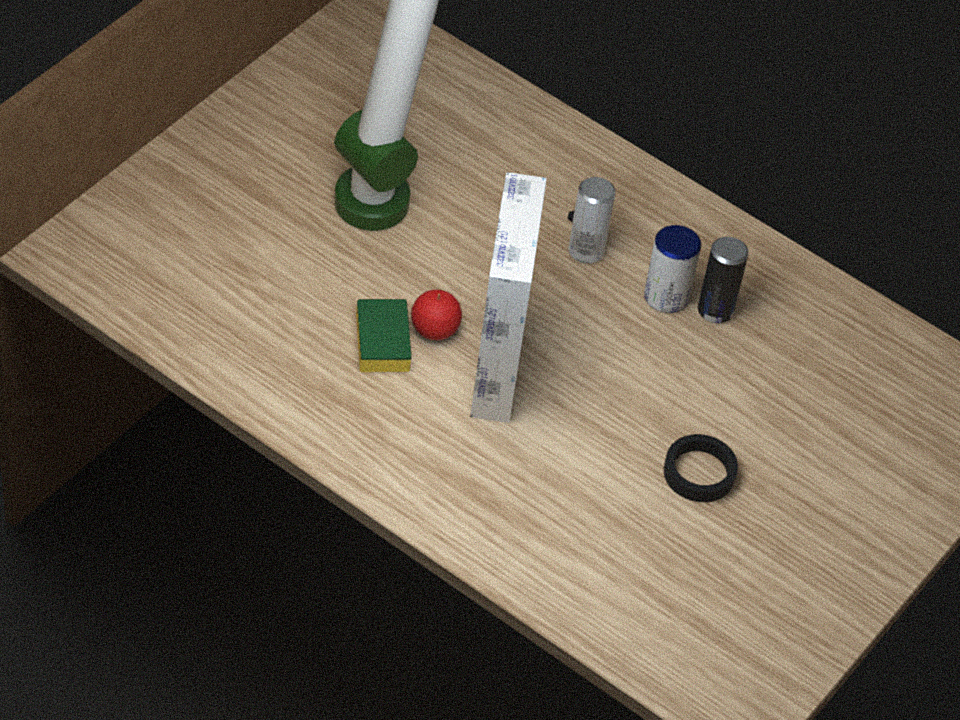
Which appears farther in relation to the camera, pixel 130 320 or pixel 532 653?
pixel 532 653

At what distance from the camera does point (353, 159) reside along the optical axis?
3.751 metres

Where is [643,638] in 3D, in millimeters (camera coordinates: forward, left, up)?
(3412, -212, -360)

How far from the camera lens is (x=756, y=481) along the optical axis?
11.793 ft

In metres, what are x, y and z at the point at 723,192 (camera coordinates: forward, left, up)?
(4.822, -0.445, 0.306)

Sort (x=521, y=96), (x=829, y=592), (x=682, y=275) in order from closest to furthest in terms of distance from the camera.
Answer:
(x=829, y=592)
(x=682, y=275)
(x=521, y=96)

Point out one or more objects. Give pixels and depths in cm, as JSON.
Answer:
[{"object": "sponge", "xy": [383, 335], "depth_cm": 365.9}, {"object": "box", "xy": [507, 296], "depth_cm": 342.3}]

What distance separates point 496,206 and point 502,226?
42.9 centimetres

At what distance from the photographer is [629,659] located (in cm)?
339.0

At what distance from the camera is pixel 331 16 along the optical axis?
161.83 inches

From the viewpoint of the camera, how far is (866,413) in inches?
145.26

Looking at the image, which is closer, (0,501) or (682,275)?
(682,275)

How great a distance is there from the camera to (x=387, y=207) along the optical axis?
12.508ft

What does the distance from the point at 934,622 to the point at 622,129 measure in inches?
46.18

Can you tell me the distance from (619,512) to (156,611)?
927 mm

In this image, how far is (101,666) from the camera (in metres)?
4.052

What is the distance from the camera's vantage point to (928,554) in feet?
11.617

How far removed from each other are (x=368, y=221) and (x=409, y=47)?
12.24 inches
